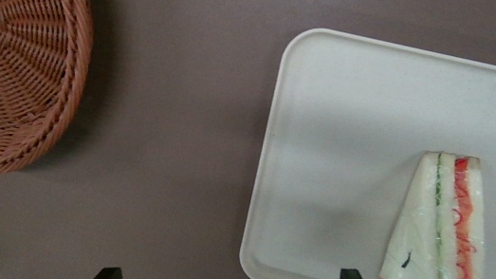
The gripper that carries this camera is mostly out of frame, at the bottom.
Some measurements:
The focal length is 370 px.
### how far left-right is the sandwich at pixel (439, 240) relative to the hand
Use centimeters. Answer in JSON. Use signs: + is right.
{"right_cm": 15.8}

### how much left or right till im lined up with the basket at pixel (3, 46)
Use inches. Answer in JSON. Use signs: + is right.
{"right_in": -9.5}

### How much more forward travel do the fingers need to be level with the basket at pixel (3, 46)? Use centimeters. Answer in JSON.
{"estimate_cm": 22.3}

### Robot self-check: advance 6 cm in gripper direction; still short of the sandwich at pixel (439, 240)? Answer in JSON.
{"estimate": true}

